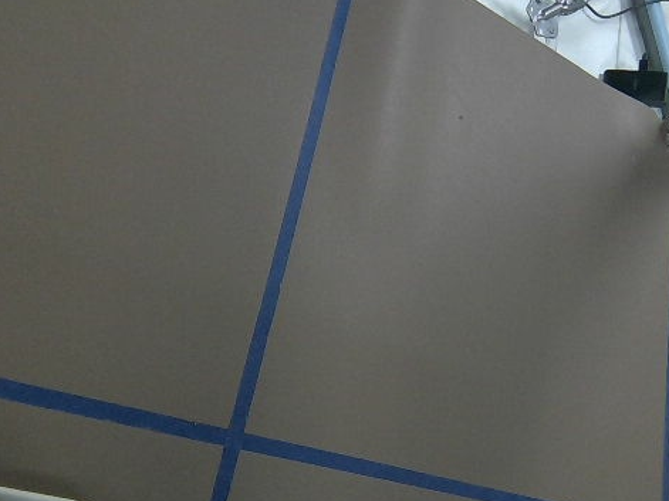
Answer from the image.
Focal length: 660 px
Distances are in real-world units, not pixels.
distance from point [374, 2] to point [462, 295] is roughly 0.235 m
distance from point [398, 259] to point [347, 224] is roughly 0.046 m
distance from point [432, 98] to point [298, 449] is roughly 0.287 m
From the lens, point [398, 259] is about 0.476 m away.
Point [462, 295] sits 0.496 m from the camera.
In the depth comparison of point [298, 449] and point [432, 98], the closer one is point [298, 449].
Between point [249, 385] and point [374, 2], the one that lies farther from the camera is point [374, 2].
